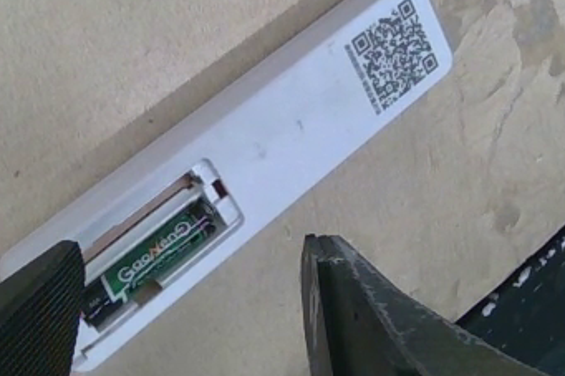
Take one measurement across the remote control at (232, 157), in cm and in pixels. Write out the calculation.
Actual size ≈ 3.8 cm
Edge pixels: (195, 112), (279, 214)
Size in the image = √((279 − 195)² + (214 − 112)²) = 132 px
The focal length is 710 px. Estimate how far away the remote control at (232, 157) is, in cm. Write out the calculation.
Depth = focal length × actual size ÷ size in the image = 710 × 3.8 ÷ 132 = 20.4 cm
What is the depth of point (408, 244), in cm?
26.1
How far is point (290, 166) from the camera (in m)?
0.206
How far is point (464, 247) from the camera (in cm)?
27.4
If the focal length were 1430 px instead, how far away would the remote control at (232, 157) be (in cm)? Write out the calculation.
Depth = focal length × actual size ÷ size in the image = 1430 × 3.8 ÷ 132 = 41.2 cm
